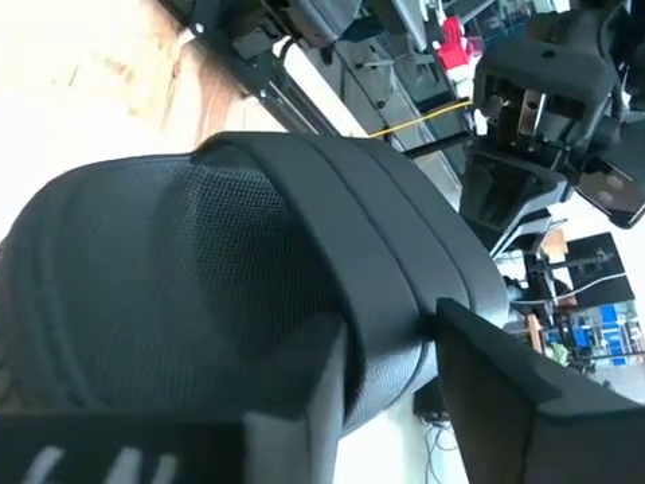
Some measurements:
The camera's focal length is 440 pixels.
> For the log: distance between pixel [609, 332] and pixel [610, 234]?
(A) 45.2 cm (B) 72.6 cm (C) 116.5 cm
(C)
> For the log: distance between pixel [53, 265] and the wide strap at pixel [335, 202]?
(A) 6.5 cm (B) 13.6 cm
(A)
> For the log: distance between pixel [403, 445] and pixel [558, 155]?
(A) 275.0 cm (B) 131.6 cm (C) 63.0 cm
(A)
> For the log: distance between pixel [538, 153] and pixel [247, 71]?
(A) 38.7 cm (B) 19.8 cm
(A)
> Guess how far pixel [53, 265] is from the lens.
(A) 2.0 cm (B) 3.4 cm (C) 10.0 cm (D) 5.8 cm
(C)
